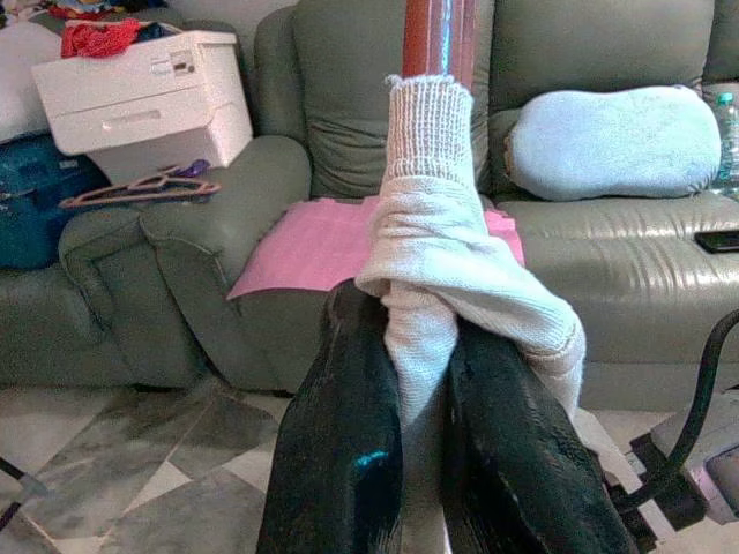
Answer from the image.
Question: is the point at <428, 264> behind the point at <213, 297> depth-wise
Answer: no

Question: Quick one: depth of the point at <57, 144>? Report lengths in millimetres.
Answer: The depth is 982mm.

Question: Is the point at <193, 245> less than 500mm from the camera?
Answer: no

Question: Estimate how far from the lens the point at <239, 449> is. Report lengths in millimetres.
Answer: I'd say 1080mm.

